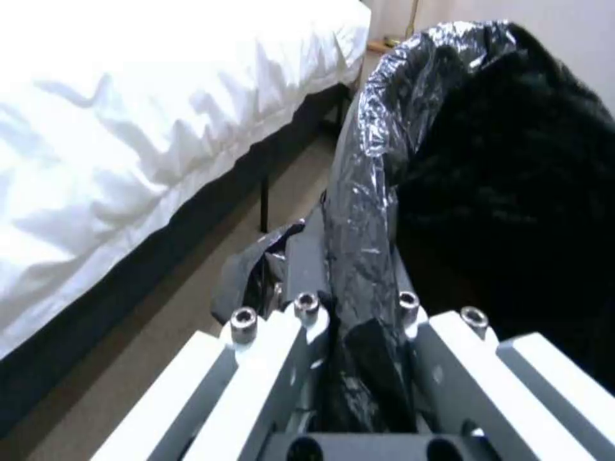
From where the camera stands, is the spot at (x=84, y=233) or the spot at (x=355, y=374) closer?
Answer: It looks like the spot at (x=355, y=374) is nearer.
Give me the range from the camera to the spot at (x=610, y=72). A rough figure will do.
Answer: The camera is 1388 mm from the spot at (x=610, y=72).
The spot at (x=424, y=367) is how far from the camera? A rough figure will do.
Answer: 88 mm, roughly.
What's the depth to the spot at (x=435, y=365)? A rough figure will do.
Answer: 82 mm or so.
